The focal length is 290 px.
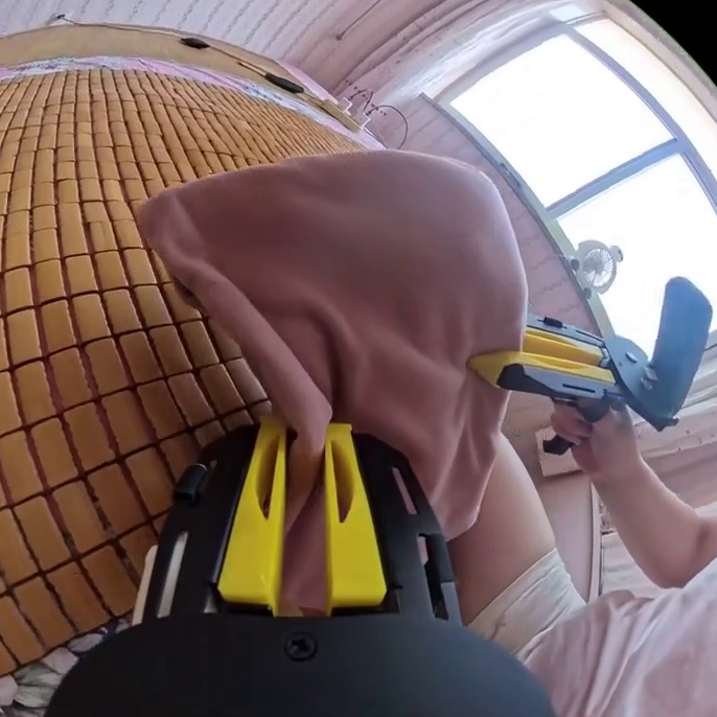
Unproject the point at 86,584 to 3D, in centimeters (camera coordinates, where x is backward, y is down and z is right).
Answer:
(-8.5, 12.3, -15.4)

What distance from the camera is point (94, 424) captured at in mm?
135

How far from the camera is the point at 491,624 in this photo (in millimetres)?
246

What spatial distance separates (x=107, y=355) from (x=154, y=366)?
3.6cm

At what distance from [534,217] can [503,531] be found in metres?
1.799

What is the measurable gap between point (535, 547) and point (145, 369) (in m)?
0.486

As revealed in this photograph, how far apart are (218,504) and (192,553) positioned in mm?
17

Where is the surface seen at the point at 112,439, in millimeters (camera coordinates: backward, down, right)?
(-139, 45, -155)

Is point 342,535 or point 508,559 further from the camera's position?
point 508,559

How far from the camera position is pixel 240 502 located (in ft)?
0.235

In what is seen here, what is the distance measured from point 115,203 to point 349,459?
0.333m

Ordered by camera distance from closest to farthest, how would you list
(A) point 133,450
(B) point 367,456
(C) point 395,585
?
(C) point 395,585
(B) point 367,456
(A) point 133,450

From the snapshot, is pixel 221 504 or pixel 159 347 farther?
pixel 159 347

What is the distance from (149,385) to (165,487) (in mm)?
74

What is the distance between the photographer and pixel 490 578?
296 millimetres

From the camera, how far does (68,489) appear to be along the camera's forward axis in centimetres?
10.6

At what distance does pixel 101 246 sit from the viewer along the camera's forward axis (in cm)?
18.8

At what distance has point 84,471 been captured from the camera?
118 millimetres

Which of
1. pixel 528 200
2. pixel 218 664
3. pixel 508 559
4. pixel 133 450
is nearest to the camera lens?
pixel 218 664

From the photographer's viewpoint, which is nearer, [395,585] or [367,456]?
[395,585]

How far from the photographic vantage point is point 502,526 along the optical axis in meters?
0.336

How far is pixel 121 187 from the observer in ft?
0.751

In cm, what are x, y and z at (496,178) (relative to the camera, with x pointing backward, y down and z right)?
(-156.9, -112.1, 86.4)
